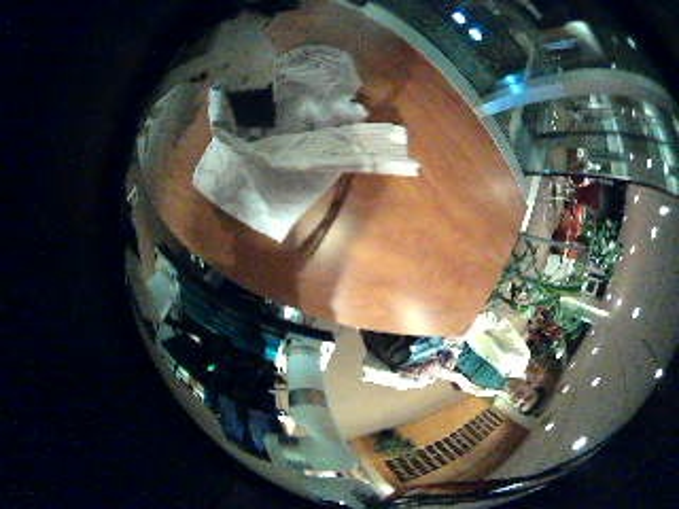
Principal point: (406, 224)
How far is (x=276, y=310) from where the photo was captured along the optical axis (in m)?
0.300

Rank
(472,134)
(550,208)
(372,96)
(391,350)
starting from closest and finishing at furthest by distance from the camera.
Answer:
(372,96)
(472,134)
(391,350)
(550,208)

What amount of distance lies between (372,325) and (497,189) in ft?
1.690

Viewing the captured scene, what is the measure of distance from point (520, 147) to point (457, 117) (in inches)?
41.48

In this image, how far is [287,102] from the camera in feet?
0.510

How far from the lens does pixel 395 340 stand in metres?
0.661

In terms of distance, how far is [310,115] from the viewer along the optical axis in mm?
176

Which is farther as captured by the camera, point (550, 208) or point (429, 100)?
point (550, 208)

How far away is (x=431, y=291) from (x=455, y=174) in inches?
11.66

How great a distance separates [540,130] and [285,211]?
1850 mm

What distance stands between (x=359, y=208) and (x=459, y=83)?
2.858 feet

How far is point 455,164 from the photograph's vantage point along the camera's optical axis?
1.166 feet

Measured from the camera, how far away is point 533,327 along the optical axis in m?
3.511

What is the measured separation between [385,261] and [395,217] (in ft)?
0.300

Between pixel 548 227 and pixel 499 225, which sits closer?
pixel 499 225

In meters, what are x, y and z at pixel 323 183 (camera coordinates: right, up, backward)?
(-0.124, 0.060, -0.216)

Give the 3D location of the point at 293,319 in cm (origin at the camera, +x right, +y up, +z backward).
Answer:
(-48.3, -40.6, -52.1)

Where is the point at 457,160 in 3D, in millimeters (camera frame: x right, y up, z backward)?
(120, 153, -356)

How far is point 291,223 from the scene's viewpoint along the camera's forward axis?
203 millimetres

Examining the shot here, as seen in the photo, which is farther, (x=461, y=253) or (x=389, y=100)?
(x=461, y=253)

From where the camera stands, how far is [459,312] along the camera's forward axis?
470 mm

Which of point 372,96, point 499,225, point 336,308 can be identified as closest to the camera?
point 372,96

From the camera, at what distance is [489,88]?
2.082 feet
